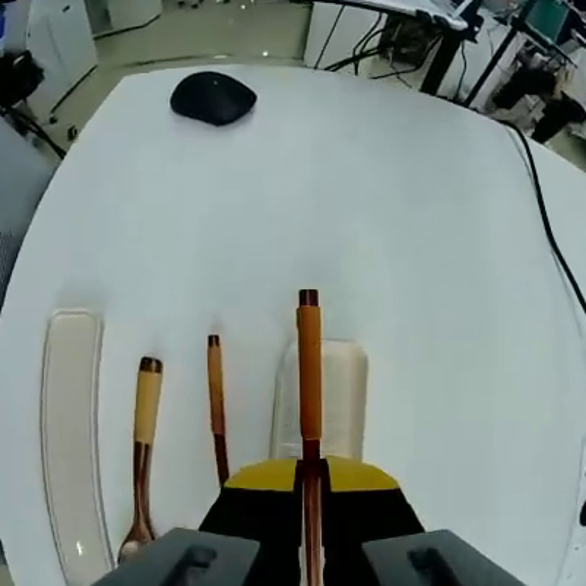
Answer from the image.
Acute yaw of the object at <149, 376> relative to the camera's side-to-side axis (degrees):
79°
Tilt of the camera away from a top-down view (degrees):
22°
